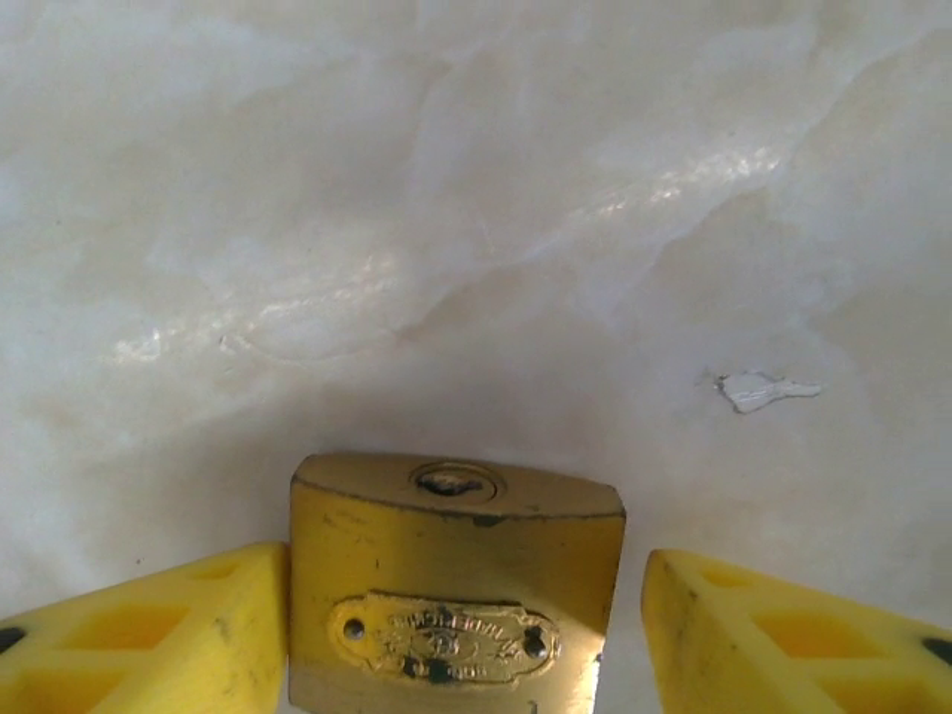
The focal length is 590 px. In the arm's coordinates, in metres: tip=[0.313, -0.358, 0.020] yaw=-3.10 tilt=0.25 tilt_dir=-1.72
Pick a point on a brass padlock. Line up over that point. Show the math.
Brass padlock: pixel (454, 597)
Going straight down, the gripper lands at: (471, 575)
Gap right in the picture ≈ -0.004 m
Gap up in the picture ≈ 0.006 m (measured parallel to the ground, though from here the point appears below the landing spot)
Picture right, in the arm's axes = (cos(yaw), sin(yaw)) = (cos(-3.10), sin(-3.10)) = (-0.999, -0.042)
Picture up, in the arm's axes = (-sin(yaw), cos(yaw)) = (0.042, -0.999)
Move = gap right · picture right + gap up · picture up = -0.004 · (-0.999, -0.042) + 0.006 · (0.042, -0.999) = (0.004, -0.006) m
Target = tip + move = (0.313, -0.358) + (0.004, -0.006) = (0.317, -0.364) m
Length of the move = √(0.004² + (-0.006)²) = 0.007 m
Lined up already (within 0.02 m)? 0.007 < 0.02, so yes
